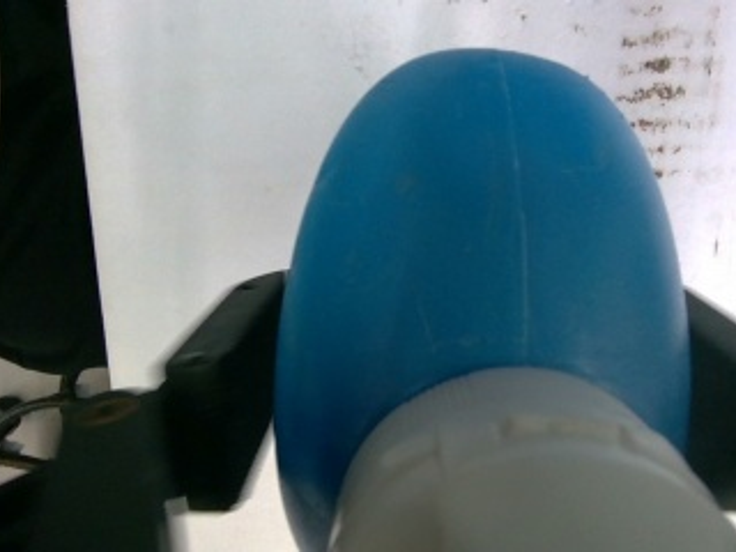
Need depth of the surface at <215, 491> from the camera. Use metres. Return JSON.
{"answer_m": 0.079}
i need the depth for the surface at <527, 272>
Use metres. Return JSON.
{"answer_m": 0.071}
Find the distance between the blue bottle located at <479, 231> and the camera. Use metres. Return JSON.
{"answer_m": 0.072}
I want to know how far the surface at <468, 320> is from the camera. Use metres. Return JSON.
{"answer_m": 0.070}
